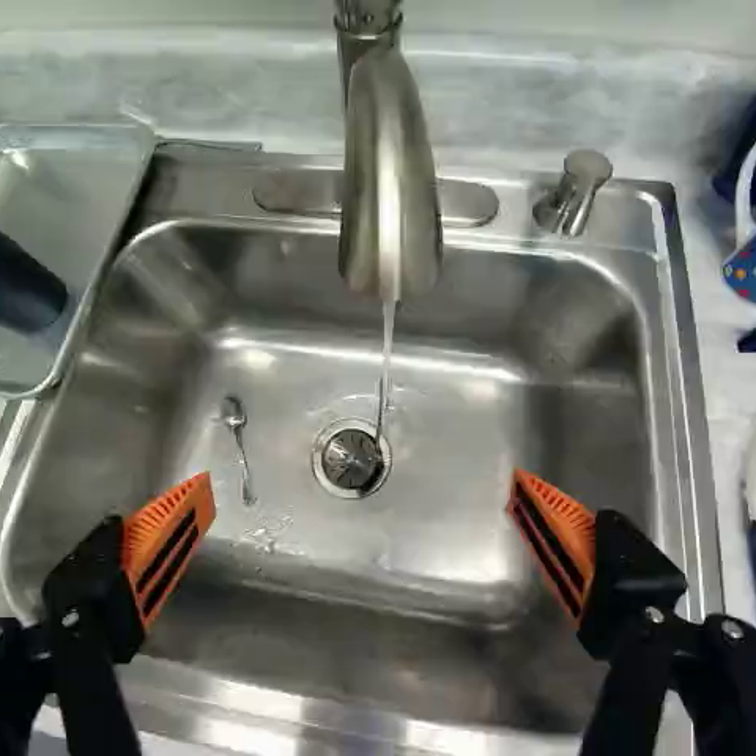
If the two were slid sideways, each keeping its distance from the camera, until they overlapped in the picture, which of the faucet at (391, 227) or the drain at (348, 465) would be partly hidden?
Answer: The drain.
Reading the picture like a line of English text, which of the drain at (348, 465) or the small spoon at (233, 410) would you reach last?
Answer: The drain.
If rows were numbered upward starting from the bottom edge, which of the faucet at (391, 227) or the small spoon at (233, 410) would be in a lower-numbered row?
Answer: The small spoon.
Numbering them 1 and 2 from the left in this photo, which gets number 1, the drain at (348, 465) or the small spoon at (233, 410)?
Answer: The small spoon.
Flicking between left and right images of a stereo camera here, which would appear to jump more: the faucet at (391, 227) or the drain at (348, 465)?
Answer: The faucet.
